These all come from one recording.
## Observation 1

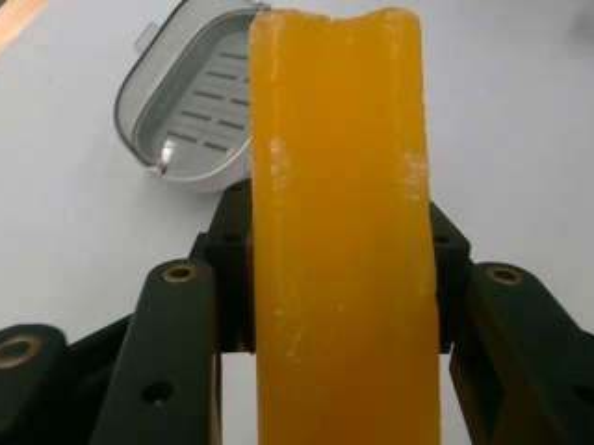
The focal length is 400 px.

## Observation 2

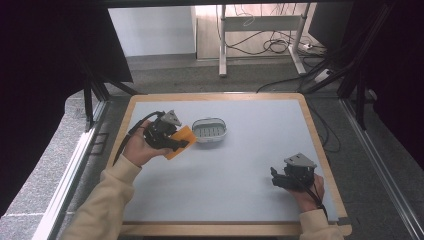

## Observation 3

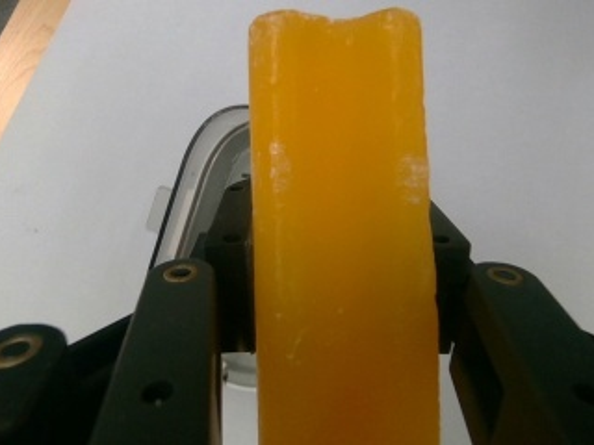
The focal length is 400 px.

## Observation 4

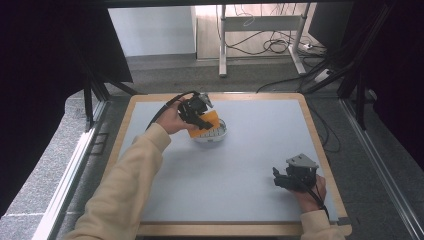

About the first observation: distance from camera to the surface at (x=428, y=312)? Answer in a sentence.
The distance between the lens and the surface at (x=428, y=312) is 76 mm.
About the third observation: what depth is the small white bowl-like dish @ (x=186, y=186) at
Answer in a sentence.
From where the picture was taken, the small white bowl-like dish @ (x=186, y=186) is about 187 mm away.
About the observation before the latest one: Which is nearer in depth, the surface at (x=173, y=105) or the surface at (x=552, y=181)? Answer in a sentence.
Of the surface at (x=173, y=105) and the surface at (x=552, y=181), nearest the camera position is the surface at (x=552, y=181).
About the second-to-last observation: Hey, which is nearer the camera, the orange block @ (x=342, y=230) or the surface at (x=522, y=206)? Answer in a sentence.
Between the orange block @ (x=342, y=230) and the surface at (x=522, y=206), the one closer to the camera is the orange block @ (x=342, y=230).
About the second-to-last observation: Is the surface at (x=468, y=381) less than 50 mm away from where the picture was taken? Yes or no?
no
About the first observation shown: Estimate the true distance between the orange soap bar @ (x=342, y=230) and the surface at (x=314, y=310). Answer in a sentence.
The Euclidean distance from the orange soap bar @ (x=342, y=230) to the surface at (x=314, y=310) measures 16 mm.
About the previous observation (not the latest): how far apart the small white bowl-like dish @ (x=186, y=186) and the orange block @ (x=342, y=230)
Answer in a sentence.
The straight-line distance between the small white bowl-like dish @ (x=186, y=186) and the orange block @ (x=342, y=230) is 127 mm.
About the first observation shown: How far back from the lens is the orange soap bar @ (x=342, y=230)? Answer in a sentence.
The distance from the camera to the orange soap bar @ (x=342, y=230) is 77 mm.
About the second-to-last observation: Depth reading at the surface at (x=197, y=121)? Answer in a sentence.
Seen from the camera, the surface at (x=197, y=121) lies at a depth of 254 mm.
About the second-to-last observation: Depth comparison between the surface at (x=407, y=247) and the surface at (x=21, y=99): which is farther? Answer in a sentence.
Of the surface at (x=407, y=247) and the surface at (x=21, y=99), the more remote from the camera is the surface at (x=21, y=99).
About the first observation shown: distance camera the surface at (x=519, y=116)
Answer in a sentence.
From the lens, the surface at (x=519, y=116) is about 273 mm away.
